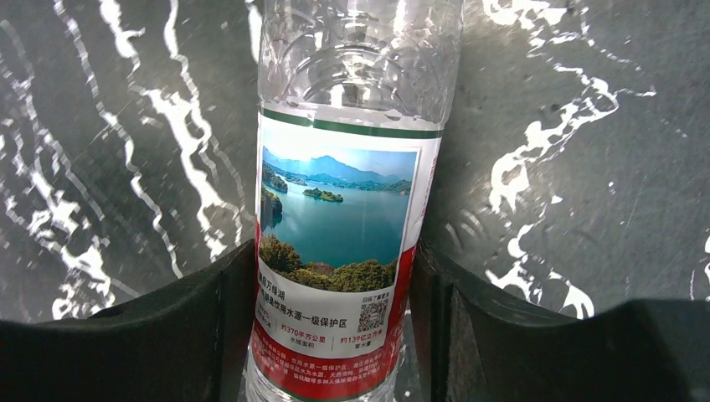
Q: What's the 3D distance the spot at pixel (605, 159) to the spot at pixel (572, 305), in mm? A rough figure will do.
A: Roughly 73 mm
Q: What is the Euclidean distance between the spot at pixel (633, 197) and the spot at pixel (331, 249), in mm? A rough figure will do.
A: Roughly 136 mm
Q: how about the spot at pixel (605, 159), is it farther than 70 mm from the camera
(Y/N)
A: Y
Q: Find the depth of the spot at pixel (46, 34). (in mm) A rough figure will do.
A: Roughly 176 mm
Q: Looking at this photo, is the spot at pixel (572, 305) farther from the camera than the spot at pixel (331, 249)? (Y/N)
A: Y
